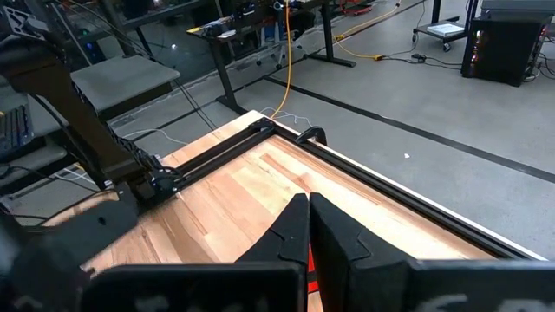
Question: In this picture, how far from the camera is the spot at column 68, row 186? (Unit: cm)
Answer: 82.0 cm

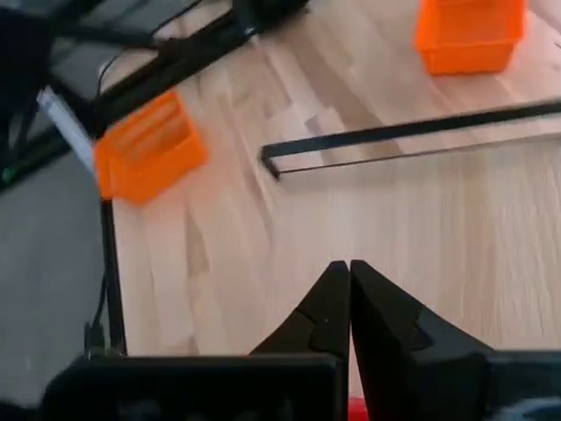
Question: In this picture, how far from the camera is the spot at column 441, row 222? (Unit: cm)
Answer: 23.1 cm

